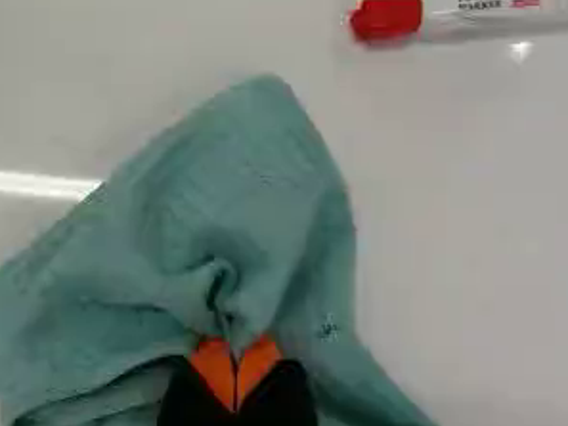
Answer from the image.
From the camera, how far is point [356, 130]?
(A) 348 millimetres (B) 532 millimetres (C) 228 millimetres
(C)
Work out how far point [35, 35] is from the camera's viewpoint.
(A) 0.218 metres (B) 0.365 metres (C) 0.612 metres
(A)
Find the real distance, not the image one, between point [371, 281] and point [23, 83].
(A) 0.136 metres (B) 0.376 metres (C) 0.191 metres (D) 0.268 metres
(C)
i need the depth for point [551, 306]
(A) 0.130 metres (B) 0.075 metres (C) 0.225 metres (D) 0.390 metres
(C)
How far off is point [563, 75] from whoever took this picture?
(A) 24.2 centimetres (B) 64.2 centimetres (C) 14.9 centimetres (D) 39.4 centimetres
(A)
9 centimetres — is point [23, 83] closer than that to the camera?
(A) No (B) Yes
(A)
